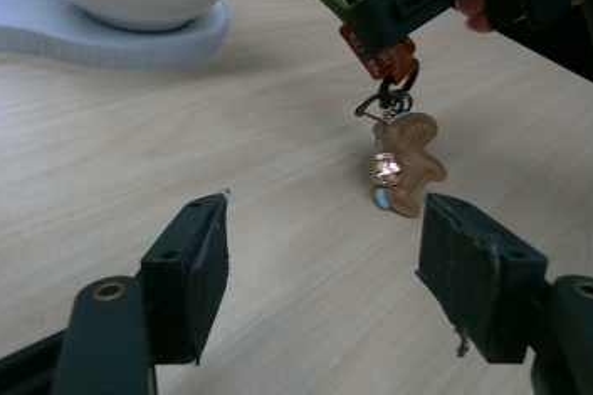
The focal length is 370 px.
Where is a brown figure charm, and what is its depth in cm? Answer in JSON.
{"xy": [407, 167], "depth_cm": 19.3}
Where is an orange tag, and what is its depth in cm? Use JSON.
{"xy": [390, 63], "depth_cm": 17.2}
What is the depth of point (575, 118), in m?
0.365
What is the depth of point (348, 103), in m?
0.273
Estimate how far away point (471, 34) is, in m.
0.466
